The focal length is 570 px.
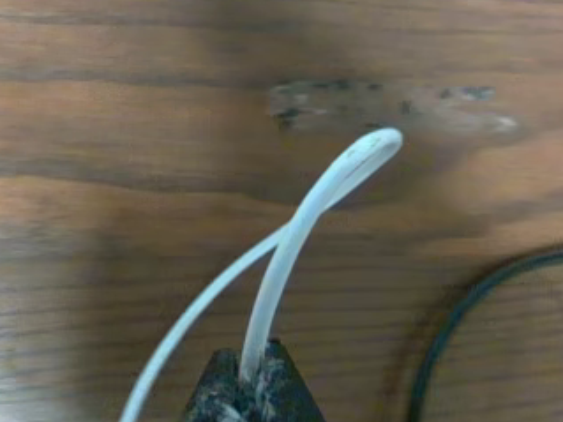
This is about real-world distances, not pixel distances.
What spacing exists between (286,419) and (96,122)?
107mm

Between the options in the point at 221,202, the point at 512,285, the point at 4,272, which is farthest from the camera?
the point at 512,285

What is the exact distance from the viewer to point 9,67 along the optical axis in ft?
0.479

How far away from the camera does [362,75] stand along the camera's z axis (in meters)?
0.179

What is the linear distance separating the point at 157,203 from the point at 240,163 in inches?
1.03

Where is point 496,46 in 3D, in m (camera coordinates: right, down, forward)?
(0.072, -0.055, 0.197)

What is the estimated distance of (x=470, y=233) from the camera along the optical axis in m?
0.180

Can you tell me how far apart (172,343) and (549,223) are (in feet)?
0.413

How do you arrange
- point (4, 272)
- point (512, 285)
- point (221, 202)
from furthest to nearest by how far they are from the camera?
1. point (512, 285)
2. point (221, 202)
3. point (4, 272)

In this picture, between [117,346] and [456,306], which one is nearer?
[117,346]

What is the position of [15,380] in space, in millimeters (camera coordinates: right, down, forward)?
(-64, 41, 134)

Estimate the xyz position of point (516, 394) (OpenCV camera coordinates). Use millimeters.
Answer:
(69, 54, 175)

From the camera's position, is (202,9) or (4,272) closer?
(4,272)

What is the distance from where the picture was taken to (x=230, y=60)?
16.6 cm

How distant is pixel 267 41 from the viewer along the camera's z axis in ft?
0.561

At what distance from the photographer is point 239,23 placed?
0.169 m

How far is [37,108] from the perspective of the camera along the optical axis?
146 millimetres

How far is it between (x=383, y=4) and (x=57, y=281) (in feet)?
0.430

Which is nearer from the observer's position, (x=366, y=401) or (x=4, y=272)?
(x=4, y=272)

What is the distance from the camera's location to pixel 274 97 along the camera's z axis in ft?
0.552

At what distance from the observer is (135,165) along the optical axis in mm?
152

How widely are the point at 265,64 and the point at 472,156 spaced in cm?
7.2
